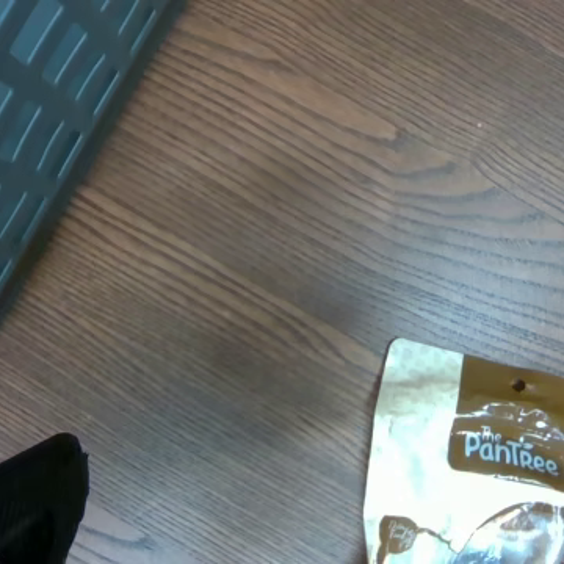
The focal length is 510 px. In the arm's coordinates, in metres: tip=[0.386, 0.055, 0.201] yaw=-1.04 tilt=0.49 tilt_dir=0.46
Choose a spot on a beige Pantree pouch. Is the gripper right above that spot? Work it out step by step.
Beige Pantree pouch: at (503, 441)
Going straight down, the gripper lands at: (328, 351)
Gap right in the picture ≈ 0.097 m
Gap up in the picture ≈ -0.046 m
Picture right, in the arm's axes = (cos(yaw), sin(yaw)) = (cos(-1.04), sin(-1.04)) = (0.506, -0.862)
Picture up, in the arm's axes = (-sin(yaw), cos(yaw)) = (0.862, 0.506)
Move = gap right × picture right + gap up × picture up = 0.097 × (0.506, -0.862) + (-0.046) × (0.862, 0.506) = (0.009, -0.107) m
New position = tip + move = (0.386, 0.055) + (0.009, -0.107) = (0.395, -0.052) m
Length of the move = √(0.009² + (-0.107)²) = 0.107 m
Lined up (within 0.02 m)? 0.107 ≥ 0.02, so no
